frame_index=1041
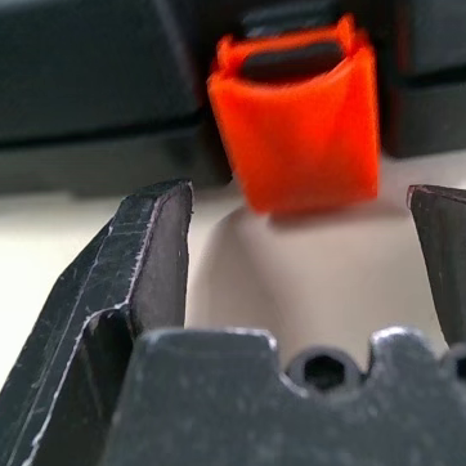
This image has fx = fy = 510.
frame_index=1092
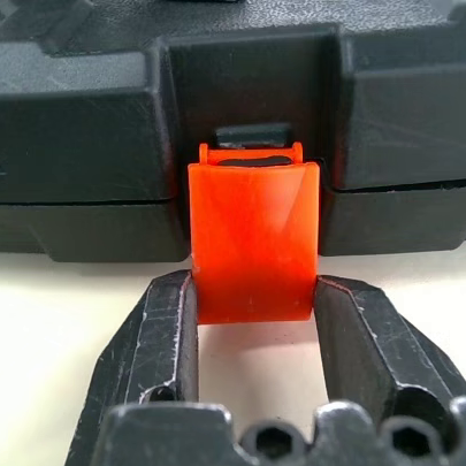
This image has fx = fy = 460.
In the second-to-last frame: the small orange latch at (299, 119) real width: 1.1 inches
